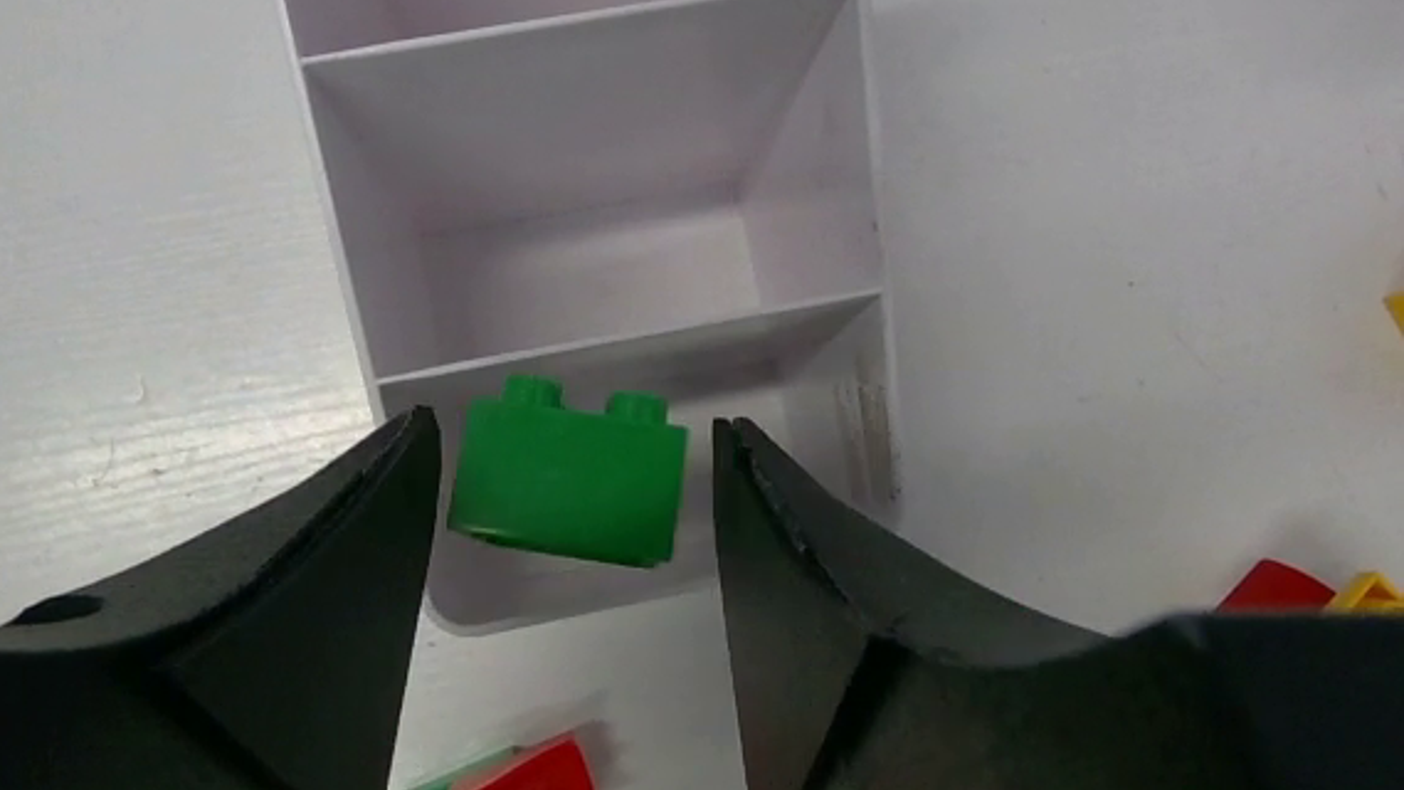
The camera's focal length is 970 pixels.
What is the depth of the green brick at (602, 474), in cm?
14.4
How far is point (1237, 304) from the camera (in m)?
0.271
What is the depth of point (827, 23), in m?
0.174
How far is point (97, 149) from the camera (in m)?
0.267
